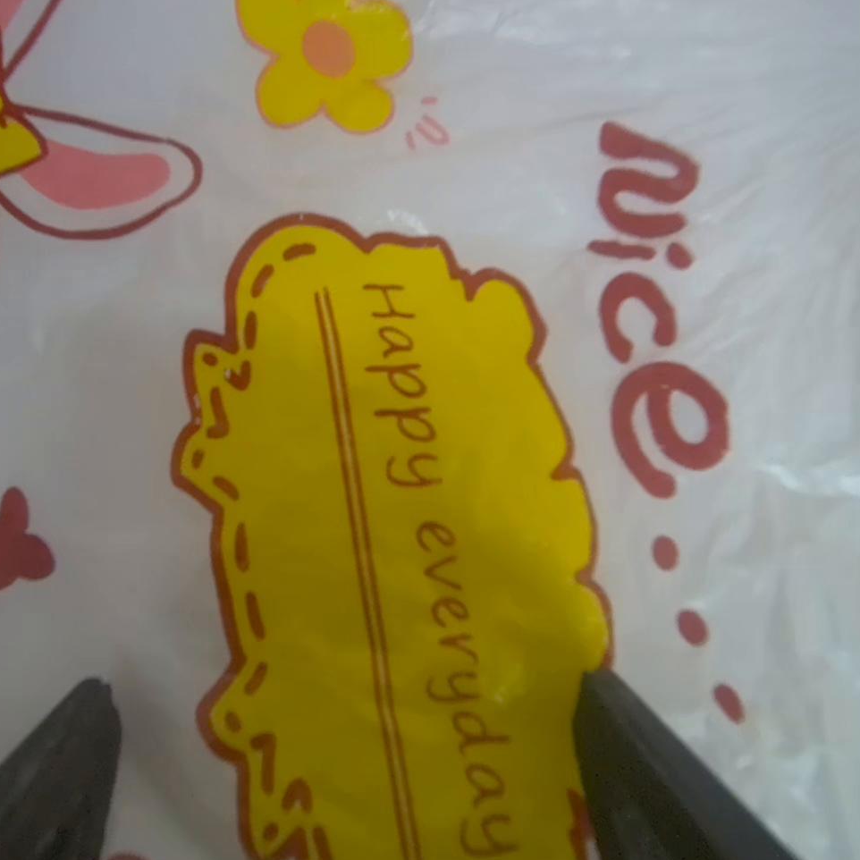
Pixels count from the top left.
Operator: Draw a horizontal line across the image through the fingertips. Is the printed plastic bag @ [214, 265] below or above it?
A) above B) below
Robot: A
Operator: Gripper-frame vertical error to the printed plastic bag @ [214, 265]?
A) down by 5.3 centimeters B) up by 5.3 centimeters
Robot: B
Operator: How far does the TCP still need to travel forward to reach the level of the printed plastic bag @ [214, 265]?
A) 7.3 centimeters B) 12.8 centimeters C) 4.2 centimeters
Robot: C
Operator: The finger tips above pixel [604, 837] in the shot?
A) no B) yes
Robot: B
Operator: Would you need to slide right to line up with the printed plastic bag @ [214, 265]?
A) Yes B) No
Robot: B
